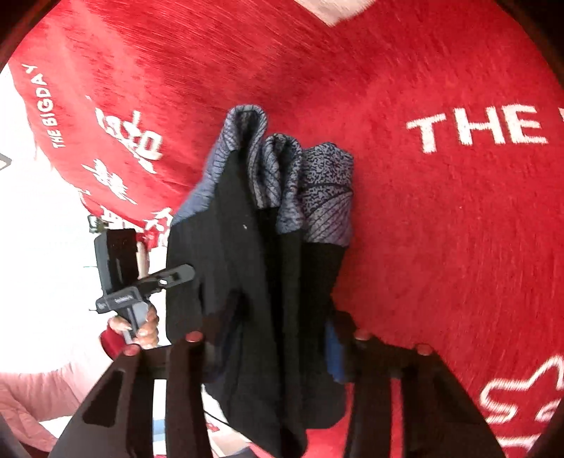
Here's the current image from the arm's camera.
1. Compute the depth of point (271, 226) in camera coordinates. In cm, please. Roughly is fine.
approx. 10 centimeters
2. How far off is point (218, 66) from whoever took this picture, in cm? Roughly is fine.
approx. 11 centimeters
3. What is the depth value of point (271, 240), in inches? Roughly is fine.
approx. 4 inches
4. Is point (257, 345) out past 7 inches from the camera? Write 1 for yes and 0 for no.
0
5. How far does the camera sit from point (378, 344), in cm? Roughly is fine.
approx. 7 centimeters
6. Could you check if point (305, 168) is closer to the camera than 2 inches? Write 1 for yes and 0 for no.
0
